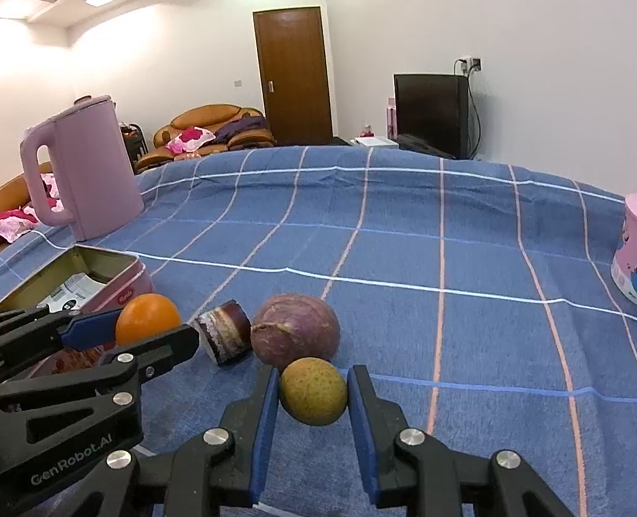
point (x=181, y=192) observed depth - 47.8 cm
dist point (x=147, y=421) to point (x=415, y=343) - 17.5 cm
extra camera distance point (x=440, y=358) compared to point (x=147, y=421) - 2.9 cm
